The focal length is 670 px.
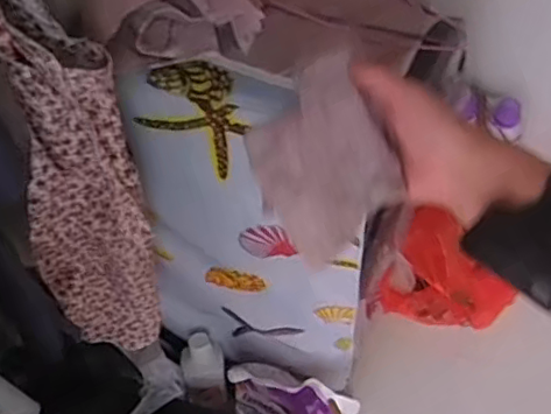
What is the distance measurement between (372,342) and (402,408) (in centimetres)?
14.6

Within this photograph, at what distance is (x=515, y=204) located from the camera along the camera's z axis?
0.43m

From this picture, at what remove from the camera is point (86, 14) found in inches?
29.23

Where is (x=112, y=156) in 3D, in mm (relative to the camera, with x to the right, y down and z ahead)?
(-155, -47, 643)

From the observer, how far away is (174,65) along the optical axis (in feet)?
2.47

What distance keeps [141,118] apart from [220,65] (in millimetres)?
106

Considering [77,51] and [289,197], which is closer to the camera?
[289,197]

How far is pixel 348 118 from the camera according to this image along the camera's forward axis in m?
0.49

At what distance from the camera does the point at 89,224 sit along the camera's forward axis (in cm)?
71.1

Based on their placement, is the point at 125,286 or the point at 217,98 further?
the point at 125,286

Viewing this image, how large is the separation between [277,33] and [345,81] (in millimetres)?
361

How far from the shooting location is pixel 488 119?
4.690 feet

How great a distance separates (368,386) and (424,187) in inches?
37.65

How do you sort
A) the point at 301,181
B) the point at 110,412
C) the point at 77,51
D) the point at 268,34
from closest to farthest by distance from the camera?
the point at 301,181 < the point at 77,51 < the point at 268,34 < the point at 110,412

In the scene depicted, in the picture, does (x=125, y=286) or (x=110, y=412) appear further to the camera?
(x=110, y=412)

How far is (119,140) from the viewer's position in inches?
25.29

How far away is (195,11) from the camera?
0.76 meters

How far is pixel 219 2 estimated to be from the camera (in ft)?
2.45

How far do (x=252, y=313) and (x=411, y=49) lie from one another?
20.38 inches

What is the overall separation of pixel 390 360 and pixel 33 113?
1.01 m

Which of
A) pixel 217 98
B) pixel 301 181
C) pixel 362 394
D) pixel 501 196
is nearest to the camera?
pixel 501 196

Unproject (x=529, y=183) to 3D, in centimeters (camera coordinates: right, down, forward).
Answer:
(16.4, -1.5, 42.7)

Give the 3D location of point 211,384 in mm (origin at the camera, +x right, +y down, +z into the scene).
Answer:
(-115, 318, 1207)
